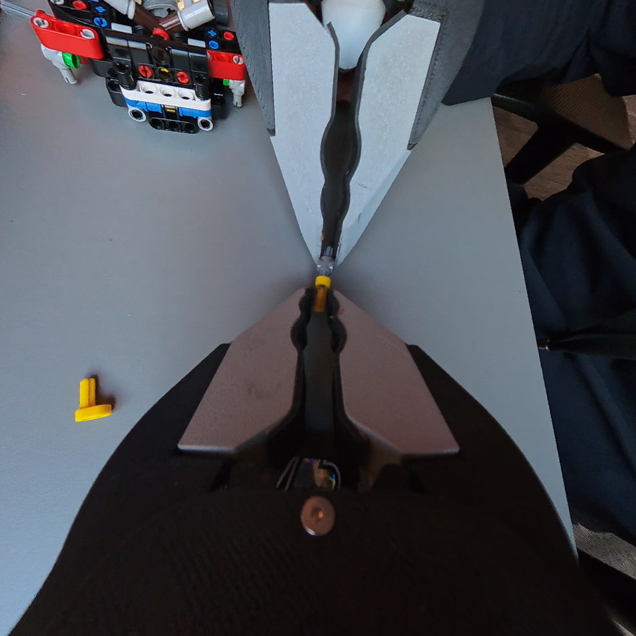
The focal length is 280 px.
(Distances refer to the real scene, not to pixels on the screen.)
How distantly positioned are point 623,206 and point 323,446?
25.9 centimetres

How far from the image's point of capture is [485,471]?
0.060 m

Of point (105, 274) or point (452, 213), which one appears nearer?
point (105, 274)

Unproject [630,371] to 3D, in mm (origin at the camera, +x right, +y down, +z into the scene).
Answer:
(200, 35, 180)

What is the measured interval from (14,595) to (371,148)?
0.213m

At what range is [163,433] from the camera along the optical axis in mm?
68

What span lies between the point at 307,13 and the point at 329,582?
162 millimetres

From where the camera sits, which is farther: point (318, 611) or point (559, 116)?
point (559, 116)

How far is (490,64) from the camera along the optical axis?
0.694ft

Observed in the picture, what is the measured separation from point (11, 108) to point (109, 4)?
0.218ft

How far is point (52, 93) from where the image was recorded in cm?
14.2

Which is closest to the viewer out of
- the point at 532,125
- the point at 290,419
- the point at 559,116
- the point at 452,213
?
the point at 290,419

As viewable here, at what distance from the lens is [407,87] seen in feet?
0.369

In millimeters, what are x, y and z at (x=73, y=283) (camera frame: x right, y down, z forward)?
(-108, -15, 126)

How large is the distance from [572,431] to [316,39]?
0.287 m

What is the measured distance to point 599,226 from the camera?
206 millimetres

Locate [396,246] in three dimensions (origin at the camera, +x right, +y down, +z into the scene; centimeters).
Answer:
(5.0, -4.5, 18.1)

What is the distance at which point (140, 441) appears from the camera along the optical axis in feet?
0.217

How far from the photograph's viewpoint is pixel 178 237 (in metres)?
0.143

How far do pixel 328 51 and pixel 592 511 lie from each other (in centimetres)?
36.1

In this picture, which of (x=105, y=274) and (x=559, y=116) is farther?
(x=559, y=116)

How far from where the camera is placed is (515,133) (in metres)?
1.372

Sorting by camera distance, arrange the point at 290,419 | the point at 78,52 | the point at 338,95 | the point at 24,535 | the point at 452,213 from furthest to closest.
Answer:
the point at 452,213 → the point at 338,95 → the point at 78,52 → the point at 24,535 → the point at 290,419
